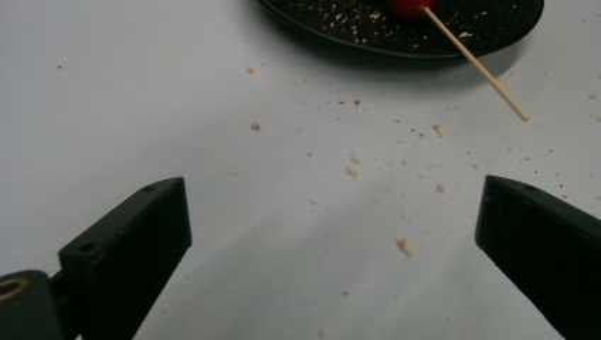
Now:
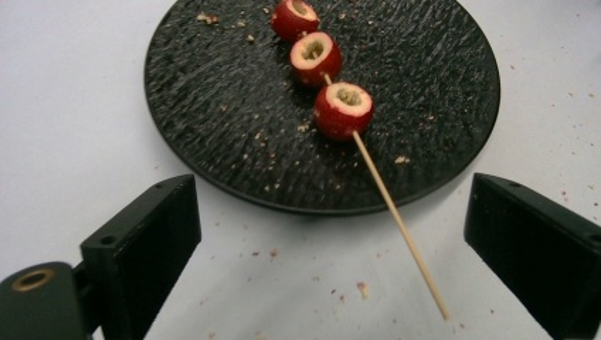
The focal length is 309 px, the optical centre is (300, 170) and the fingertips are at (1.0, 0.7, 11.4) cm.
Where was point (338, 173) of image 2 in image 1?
[411, 41]
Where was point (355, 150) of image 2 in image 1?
[426, 27]
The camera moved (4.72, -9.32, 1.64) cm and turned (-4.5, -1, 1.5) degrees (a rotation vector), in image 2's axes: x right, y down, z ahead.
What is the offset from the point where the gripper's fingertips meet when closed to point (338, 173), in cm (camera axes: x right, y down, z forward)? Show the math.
In image 1: (411, 41)
Lens distortion: small
With the camera's turn undone = (411, 41) rotated by (4.5, 1, -1.5) degrees = (418, 7)
Disparity in y = 7 − 173 = -166 px
Pixels from centre = 7 − 170 = -163 px
Depth = (focal length × move down − pixels from centre × move ahead) / disparity = (309 × (-9.32) − (-163) × 1.64) / (-166) = (-2879.88 − (-267.32)) / (-166) = -2612.56 / (-166) = 15.7 cm
Right of the camera = (x − centre x) × depth / focal length = (338 − 300) × 15.7 / 309 = 1.9 cm
Down from the camera = (y − centre y) × depth / focal length = (173 − 170) × 15.7 / 309 = 0.2 cm
Offset = (right, down, depth) − fingertips = (1.9, 0.2, 15.7) − (1.0, 0.7, 11.4) = (0.9, -0.5, 4.3) cm
Is that point where the fingertips would close? no
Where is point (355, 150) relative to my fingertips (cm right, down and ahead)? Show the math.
In image 1: (426, 27)
Lens distortion: small
With the camera's turn undone = (426, 27) rotated by (4.5, 1, -1.5) degrees = (433, -8)
Disparity in y = -8 − 150 = -158 px
Pixels from centre = -8 − 170 = -178 px
Depth = (focal length × move down − pixels from centre × move ahead) / disparity = (309 × (-9.32) − (-178) × 1.64) / (-158) = (-2879.88 − (-291.92)) / (-158) = -2587.96 / (-158) = 16.4 cm
Right of the camera = (x − centre x) × depth / focal length = (355 − 300) × 16.4 / 309 = 2.9 cm
Down from the camera = (y − centre y) × depth / focal length = (150 − 170) × 16.4 / 309 = -1.1 cm
Offset = (right, down, depth) − fingertips = (2.9, -1.1, 16.4) − (1.0, 0.7, 11.4) = (1.9, -1.8, 5.0) cm
Is that point where the fingertips would close? no
